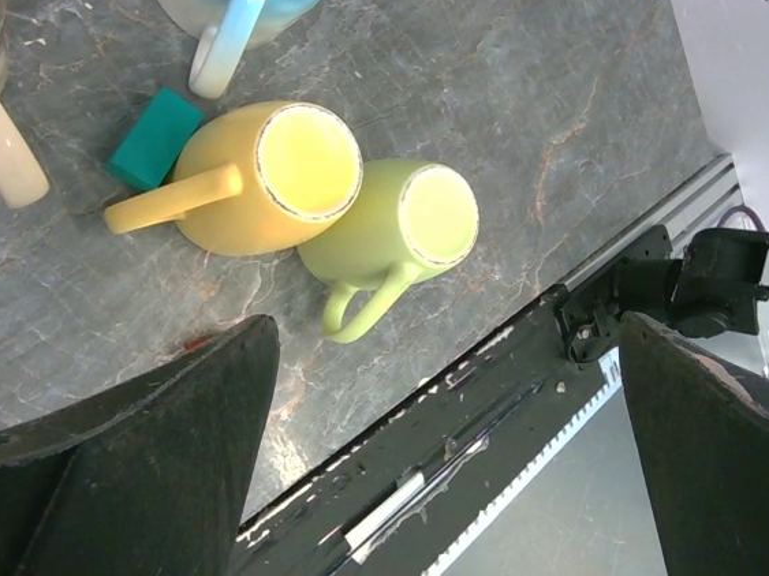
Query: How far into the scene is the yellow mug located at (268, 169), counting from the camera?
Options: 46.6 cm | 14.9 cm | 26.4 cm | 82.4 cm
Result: 26.4 cm
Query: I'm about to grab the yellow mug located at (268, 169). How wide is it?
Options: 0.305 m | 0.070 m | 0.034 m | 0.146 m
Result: 0.070 m
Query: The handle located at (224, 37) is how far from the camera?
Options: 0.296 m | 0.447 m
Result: 0.296 m
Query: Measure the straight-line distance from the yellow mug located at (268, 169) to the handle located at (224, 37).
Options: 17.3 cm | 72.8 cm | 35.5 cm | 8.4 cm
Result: 8.4 cm
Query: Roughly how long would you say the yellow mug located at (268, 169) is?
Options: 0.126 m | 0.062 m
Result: 0.126 m
